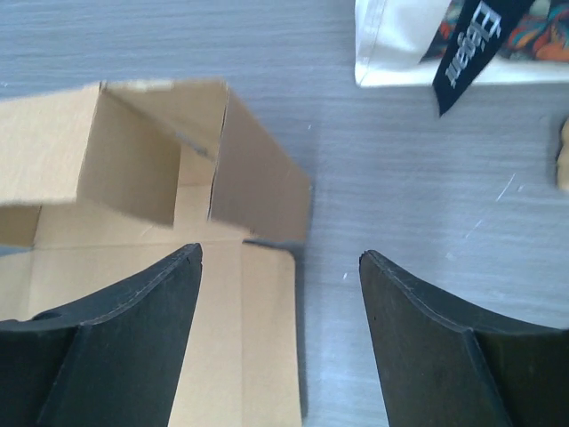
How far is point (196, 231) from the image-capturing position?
0.358 m

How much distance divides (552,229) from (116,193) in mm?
341

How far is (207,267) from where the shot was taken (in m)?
0.349

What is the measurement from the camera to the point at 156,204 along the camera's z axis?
0.663 ft

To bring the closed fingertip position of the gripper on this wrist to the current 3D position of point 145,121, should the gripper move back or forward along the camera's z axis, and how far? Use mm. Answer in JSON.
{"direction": "forward", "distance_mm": 41}

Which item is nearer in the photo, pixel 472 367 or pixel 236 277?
pixel 472 367

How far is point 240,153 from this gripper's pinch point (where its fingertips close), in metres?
0.060

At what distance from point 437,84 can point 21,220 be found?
1.474 feet

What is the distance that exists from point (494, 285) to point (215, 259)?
25.8cm

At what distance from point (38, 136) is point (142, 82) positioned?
2.30 inches

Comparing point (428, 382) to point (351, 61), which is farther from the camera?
point (351, 61)

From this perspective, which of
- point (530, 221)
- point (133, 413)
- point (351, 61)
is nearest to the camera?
point (133, 413)

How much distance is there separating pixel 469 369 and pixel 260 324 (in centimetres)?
28.6

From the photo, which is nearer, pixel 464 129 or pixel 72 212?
pixel 464 129

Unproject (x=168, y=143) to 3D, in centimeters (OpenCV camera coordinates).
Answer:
(-7.2, -4.2, 21.2)

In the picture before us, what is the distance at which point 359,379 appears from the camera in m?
0.308

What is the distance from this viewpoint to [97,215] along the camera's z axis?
0.382 meters

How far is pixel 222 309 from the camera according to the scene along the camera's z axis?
34.0 centimetres

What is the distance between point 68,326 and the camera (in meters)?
0.062

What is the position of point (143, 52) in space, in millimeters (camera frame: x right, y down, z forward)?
(-168, -190, 407)

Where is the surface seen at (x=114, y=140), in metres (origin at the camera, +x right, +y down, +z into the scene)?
(-0.085, -0.036, 0.171)

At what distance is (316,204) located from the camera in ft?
1.116

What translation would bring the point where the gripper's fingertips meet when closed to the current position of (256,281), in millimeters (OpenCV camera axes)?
(-26, 48, 189)

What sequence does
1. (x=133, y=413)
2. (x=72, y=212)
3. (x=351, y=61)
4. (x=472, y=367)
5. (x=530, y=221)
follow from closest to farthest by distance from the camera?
(x=472, y=367)
(x=133, y=413)
(x=530, y=221)
(x=351, y=61)
(x=72, y=212)

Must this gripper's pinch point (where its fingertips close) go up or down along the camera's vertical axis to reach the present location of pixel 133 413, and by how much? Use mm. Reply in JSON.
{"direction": "down", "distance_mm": 32}

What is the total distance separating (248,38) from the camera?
384mm

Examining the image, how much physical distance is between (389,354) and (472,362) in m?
0.050
